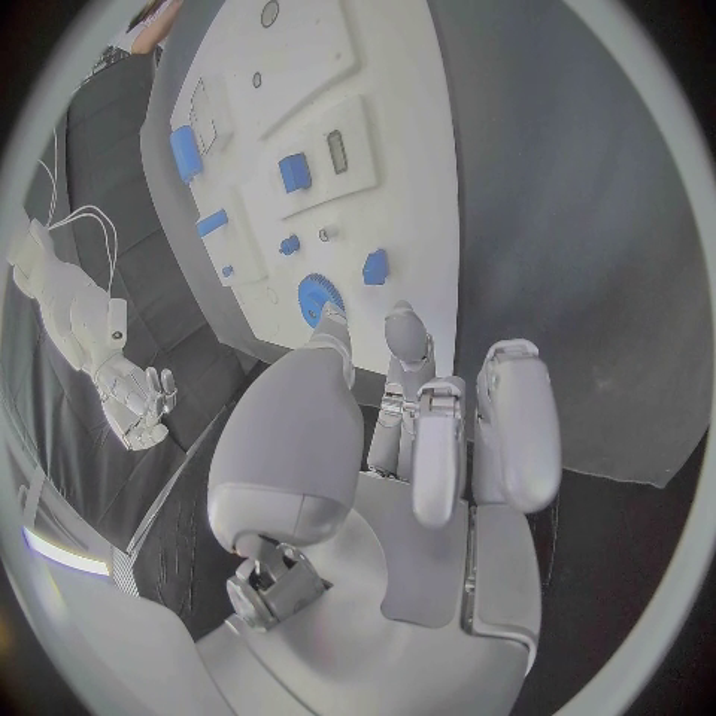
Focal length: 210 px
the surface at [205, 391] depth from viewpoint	41.8 inches
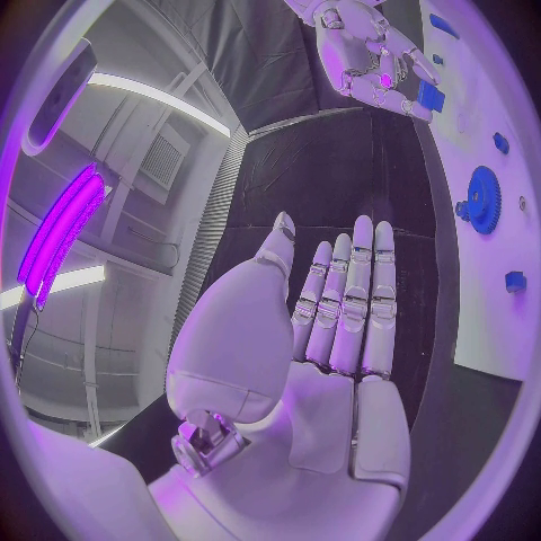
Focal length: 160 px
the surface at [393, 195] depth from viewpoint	22.9 inches
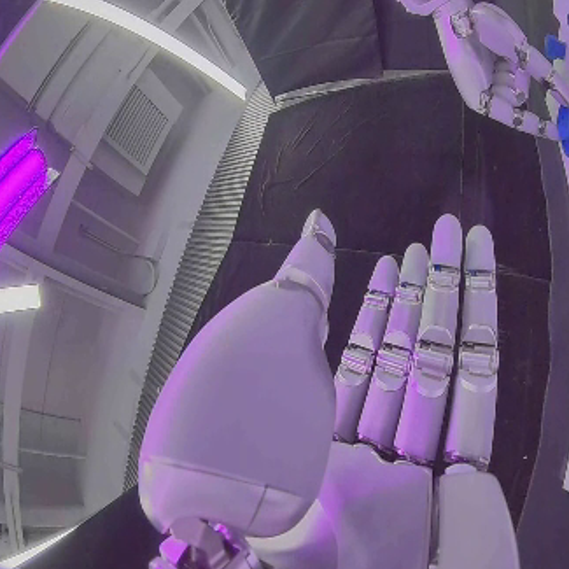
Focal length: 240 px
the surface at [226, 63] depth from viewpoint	85.3 inches
